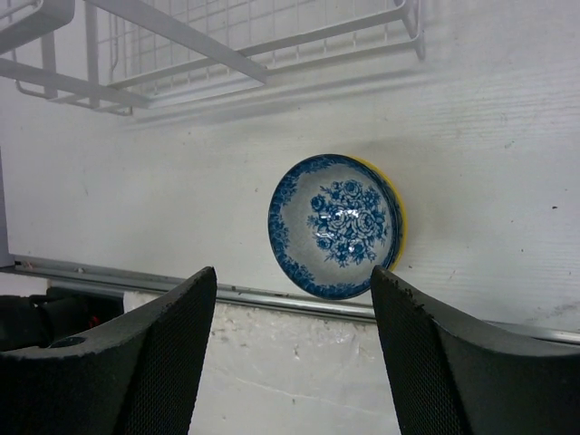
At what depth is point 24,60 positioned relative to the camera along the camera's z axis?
0.59 meters

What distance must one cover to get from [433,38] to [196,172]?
0.29 metres

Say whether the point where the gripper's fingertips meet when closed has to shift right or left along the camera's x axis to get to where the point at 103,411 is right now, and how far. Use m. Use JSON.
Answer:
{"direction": "left", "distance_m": 0.033}

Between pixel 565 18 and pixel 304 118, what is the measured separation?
22.3 cm

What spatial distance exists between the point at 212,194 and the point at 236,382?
229 millimetres

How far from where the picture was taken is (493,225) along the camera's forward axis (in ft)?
0.97

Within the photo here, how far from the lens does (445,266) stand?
31.6cm

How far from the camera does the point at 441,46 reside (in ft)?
0.99

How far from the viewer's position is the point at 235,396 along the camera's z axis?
43.1 cm

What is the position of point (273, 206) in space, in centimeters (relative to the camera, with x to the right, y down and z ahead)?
(-2.1, -1.5, 31.7)

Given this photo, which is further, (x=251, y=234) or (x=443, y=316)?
(x=251, y=234)

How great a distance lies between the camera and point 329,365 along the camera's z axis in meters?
0.37

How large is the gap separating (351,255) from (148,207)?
30.4cm

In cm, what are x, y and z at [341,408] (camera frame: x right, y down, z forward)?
(4.6, 19.2, 36.8)

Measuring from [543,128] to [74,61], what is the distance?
2.014 ft

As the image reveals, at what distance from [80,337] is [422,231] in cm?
29.2

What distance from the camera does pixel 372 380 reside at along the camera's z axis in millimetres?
350

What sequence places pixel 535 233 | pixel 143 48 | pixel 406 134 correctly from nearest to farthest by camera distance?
pixel 535 233 → pixel 406 134 → pixel 143 48

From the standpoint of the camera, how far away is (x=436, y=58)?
1.000ft

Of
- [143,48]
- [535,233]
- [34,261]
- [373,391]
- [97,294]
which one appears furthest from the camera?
[34,261]

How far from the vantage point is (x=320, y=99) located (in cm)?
35.7

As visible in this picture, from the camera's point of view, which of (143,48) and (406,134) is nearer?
(406,134)

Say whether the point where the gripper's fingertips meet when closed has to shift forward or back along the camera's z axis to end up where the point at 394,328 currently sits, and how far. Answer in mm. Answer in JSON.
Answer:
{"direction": "back", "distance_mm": 36}

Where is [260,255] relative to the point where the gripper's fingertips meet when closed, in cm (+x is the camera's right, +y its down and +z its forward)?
(-4.0, 1.8, 25.5)

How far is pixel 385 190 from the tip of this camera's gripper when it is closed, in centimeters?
14.3

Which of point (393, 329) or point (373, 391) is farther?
point (373, 391)

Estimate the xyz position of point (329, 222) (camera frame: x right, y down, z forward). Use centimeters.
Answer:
(3.0, -0.1, 33.0)
